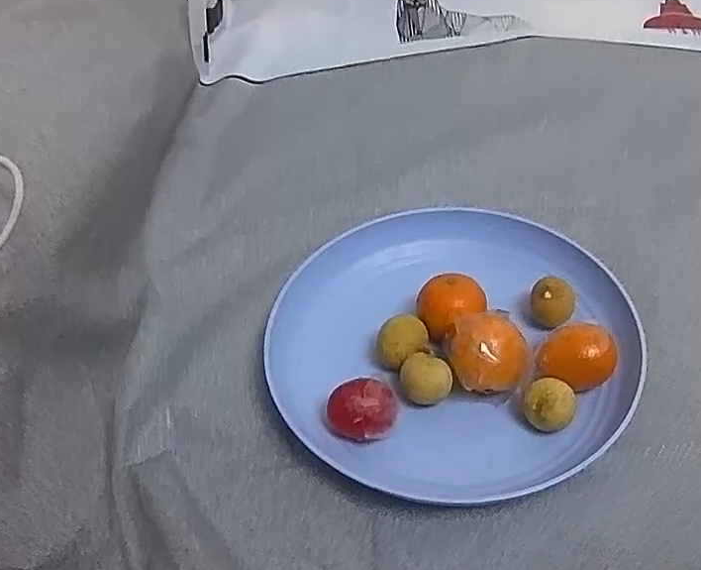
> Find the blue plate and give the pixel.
(x=359, y=462)
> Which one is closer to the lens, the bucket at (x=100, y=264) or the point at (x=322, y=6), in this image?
not in the image
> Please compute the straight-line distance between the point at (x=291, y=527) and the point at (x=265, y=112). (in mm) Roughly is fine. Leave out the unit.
370
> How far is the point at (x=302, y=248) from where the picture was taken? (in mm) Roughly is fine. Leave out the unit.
467
